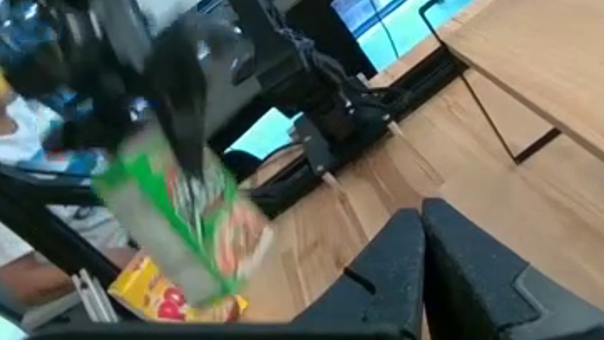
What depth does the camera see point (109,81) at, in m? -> 0.405 m.
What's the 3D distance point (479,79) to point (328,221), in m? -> 0.260 m.
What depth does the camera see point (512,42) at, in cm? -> 36.8 cm.
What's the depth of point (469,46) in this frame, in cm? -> 40.6 cm.
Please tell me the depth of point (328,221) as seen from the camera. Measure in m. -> 0.649 m.
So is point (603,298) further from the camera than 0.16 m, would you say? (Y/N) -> Y.
